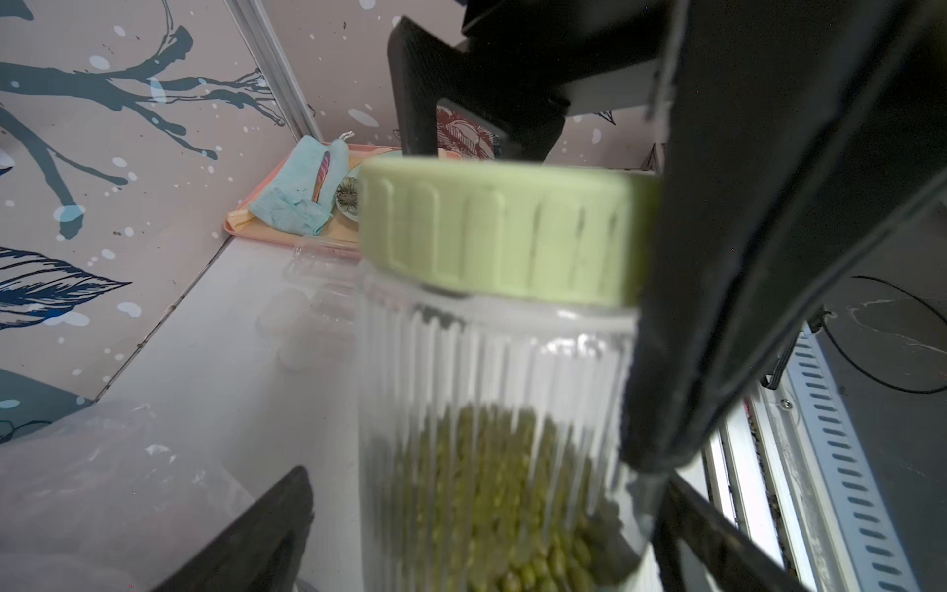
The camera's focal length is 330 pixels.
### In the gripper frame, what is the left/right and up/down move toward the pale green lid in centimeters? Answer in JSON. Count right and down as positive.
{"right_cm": 0.4, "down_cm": -7.5}

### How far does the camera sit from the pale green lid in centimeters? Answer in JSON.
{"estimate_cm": 4.4}

